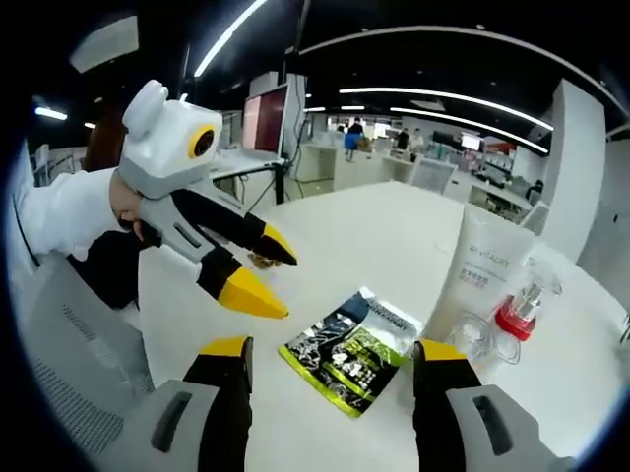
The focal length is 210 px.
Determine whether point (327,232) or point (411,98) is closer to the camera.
point (327,232)
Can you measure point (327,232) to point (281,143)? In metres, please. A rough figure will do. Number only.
0.31
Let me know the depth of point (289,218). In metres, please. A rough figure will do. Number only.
0.53
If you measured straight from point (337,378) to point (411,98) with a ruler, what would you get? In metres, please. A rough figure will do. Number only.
5.62
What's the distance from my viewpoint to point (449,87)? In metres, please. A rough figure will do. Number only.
2.81
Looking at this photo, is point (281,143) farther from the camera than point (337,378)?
Yes
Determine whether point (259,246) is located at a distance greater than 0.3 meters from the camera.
No
